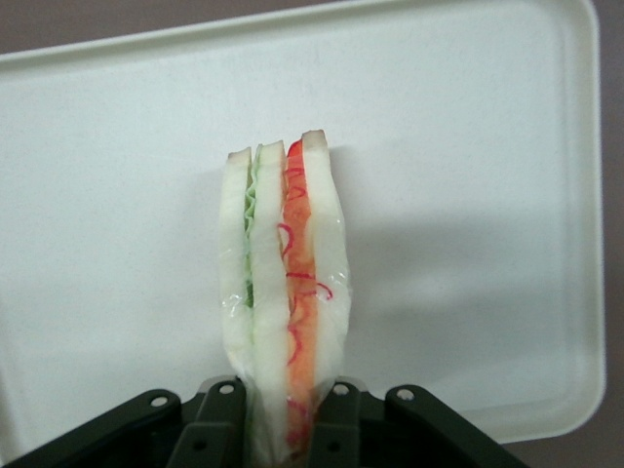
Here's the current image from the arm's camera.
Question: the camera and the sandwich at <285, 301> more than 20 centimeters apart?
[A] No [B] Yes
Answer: [A] No

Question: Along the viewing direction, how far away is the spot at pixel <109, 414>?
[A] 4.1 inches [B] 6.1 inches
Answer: [A] 4.1 inches

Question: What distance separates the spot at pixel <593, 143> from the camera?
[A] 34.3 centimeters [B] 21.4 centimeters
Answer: [B] 21.4 centimeters

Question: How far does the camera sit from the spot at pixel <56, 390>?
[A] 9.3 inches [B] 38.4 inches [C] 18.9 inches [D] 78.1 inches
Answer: [A] 9.3 inches

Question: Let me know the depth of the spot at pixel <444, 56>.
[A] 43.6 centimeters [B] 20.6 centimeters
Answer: [B] 20.6 centimeters

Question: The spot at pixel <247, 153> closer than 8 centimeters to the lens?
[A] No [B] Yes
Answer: [A] No

